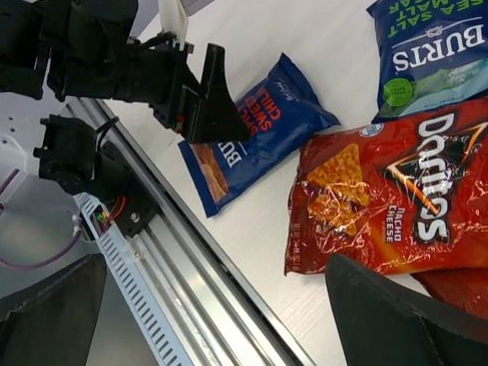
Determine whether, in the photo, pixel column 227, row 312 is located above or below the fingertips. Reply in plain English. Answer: Pixel column 227, row 312 appears below the fingertips in the photo.
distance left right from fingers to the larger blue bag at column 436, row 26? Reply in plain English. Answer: For the larger blue bag at column 436, row 26: 21.2 cm right.
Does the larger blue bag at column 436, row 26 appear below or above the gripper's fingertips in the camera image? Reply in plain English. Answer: The larger blue bag at column 436, row 26 appears above the gripper's fingertips in the camera image.
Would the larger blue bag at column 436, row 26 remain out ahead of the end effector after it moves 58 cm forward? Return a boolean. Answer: False
